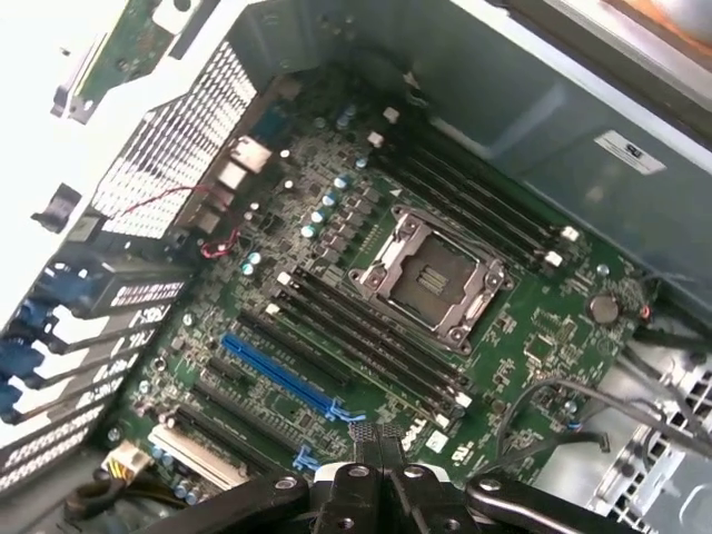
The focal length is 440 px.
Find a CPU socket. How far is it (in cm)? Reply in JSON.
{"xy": [436, 283], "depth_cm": 31.4}
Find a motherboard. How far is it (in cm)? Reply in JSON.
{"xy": [398, 286], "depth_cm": 31.3}
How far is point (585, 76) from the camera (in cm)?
16.6
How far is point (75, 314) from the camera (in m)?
0.21
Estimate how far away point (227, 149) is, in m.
0.28
